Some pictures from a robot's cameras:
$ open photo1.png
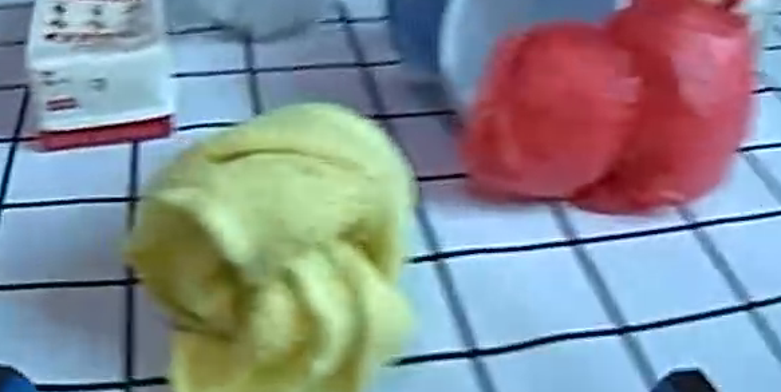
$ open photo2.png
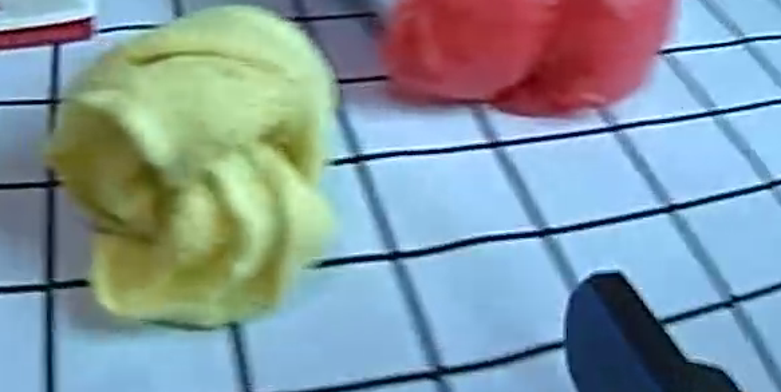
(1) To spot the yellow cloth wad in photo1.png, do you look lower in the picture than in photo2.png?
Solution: yes
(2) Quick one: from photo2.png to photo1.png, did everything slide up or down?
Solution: down
